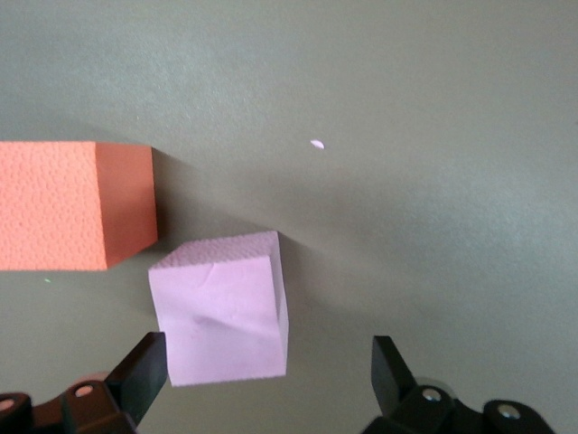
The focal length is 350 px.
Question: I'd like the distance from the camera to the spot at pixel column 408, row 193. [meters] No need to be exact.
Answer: ~0.22 metres

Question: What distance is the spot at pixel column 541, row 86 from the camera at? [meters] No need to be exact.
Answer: ~0.20 metres

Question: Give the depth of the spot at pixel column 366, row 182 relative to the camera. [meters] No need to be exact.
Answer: ~0.22 metres

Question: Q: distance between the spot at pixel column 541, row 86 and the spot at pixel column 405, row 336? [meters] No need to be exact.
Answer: ~0.17 metres

